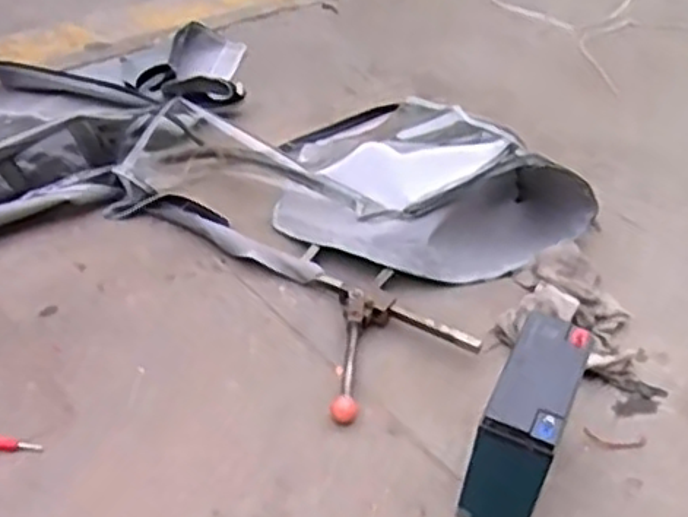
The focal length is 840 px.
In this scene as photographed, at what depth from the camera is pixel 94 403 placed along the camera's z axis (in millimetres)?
997

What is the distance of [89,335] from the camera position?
3.553ft

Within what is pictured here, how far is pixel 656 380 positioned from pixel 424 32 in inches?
41.81

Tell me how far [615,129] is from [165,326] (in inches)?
37.08

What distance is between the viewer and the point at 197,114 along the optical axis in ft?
4.677

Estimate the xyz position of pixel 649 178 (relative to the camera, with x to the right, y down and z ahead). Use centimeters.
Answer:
(52.0, -13.5, 145.1)

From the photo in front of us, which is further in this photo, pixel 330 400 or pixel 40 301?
pixel 40 301

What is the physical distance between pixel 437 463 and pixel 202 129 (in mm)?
733

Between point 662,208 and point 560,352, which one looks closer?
point 560,352

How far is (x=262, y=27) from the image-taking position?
5.943 ft

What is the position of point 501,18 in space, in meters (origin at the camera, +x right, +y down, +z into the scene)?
(0.366, -0.559, 1.975)

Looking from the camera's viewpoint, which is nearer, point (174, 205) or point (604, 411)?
point (604, 411)

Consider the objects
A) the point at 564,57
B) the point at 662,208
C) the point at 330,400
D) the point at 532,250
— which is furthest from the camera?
the point at 564,57

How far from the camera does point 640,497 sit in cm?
95.8

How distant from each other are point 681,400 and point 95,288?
0.791 metres

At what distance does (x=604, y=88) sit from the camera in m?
1.712

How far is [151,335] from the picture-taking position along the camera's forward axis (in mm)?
1090

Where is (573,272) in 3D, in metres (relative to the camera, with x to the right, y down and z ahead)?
(0.325, 0.020, 1.201)

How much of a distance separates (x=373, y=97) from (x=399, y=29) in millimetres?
321

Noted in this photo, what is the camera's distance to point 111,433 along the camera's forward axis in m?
0.966

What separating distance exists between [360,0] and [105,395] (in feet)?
4.247

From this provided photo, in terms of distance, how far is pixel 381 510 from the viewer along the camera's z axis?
0.919 meters

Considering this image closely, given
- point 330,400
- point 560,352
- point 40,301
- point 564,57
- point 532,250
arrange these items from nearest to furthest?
point 560,352, point 330,400, point 40,301, point 532,250, point 564,57
